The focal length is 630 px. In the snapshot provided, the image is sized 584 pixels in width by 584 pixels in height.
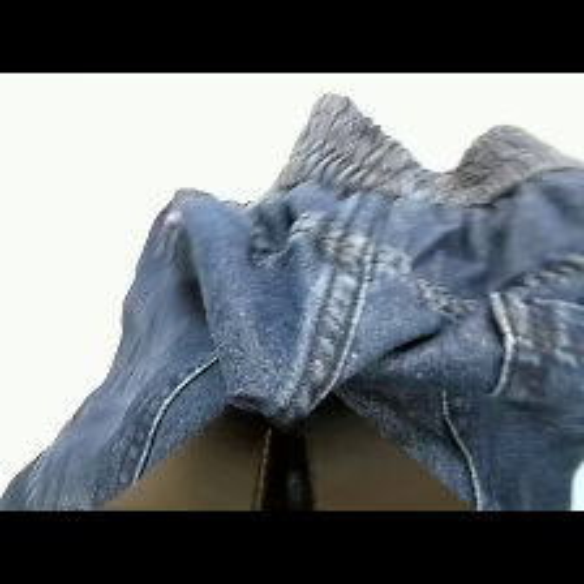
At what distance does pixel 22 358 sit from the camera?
1.748 feet

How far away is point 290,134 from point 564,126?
23.4cm

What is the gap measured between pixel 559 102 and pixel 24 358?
1.655 feet

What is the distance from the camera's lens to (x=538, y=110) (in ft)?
1.753

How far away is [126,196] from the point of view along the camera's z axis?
22.90 inches

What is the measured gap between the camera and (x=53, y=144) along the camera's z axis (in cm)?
62.2

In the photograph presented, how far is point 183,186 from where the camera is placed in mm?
575

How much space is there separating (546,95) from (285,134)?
0.750ft

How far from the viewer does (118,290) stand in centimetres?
54.3

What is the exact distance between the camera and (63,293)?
1.810 feet

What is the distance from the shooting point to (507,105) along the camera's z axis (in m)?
0.543

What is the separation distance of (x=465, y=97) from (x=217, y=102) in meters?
0.232

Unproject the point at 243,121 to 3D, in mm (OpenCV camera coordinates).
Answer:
(-27, -172, 596)

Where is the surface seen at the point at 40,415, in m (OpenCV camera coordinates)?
(-0.189, 0.093, 0.509)

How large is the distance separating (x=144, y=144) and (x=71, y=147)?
2.99 inches

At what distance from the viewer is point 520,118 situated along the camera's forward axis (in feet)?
1.750

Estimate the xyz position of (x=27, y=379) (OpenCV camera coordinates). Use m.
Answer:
(-0.205, 0.065, 0.524)

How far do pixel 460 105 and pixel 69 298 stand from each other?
0.384 m
